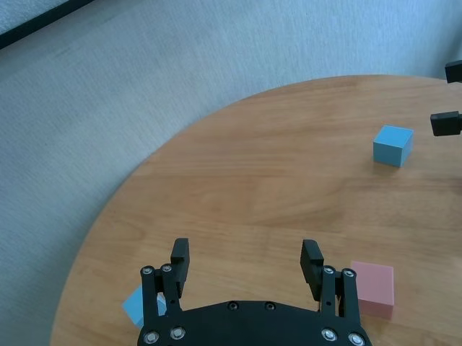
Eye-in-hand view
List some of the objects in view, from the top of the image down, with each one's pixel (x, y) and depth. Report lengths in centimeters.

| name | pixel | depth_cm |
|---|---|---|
| blue cube | [393, 145] | 29.6 |
| pink cube | [375, 282] | 21.1 |
| blue cube | [133, 306] | 26.9 |

